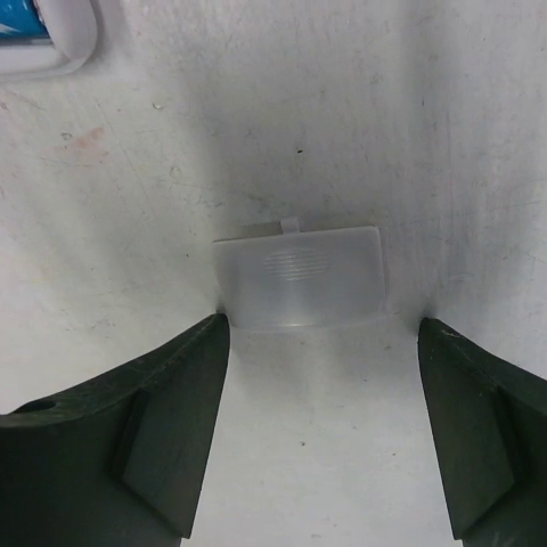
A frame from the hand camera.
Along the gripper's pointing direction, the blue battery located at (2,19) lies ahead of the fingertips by 0.3 inches.
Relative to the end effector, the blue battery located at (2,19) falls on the left.
